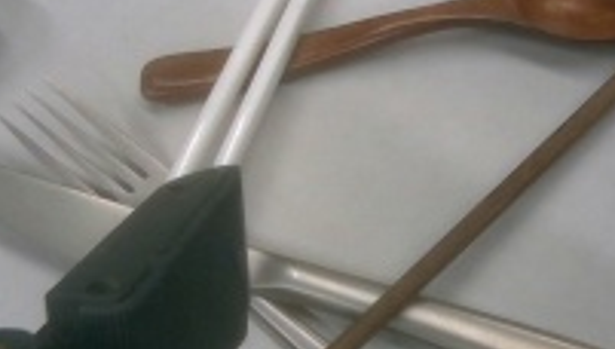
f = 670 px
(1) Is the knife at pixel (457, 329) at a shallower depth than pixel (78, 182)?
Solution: Yes.
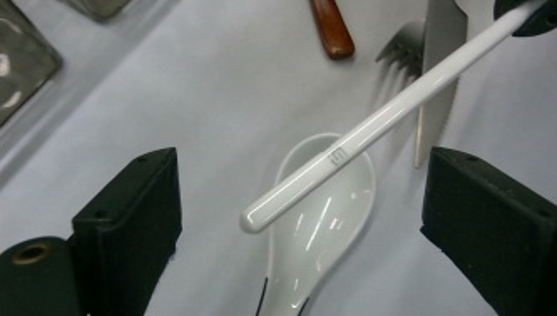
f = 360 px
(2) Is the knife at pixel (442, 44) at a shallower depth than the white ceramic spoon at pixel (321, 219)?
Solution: No.
